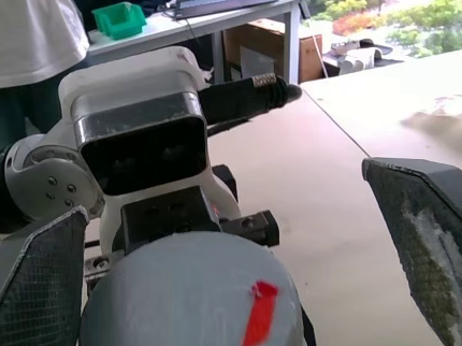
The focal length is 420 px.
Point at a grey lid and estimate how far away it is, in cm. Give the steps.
Location: (163, 325)
Opposite edges: (81, 336), (298, 300)
Apparent size = √((298 - 81)² + (336 - 300)²) = 220 px
Actual size ≈ 4.6 cm
Distance = focal length × actual size / apparent size = 420 × 4.6 / 220 = 8.8 cm
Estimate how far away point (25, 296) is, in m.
0.070
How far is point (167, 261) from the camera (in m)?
0.097
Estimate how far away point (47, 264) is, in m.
0.079
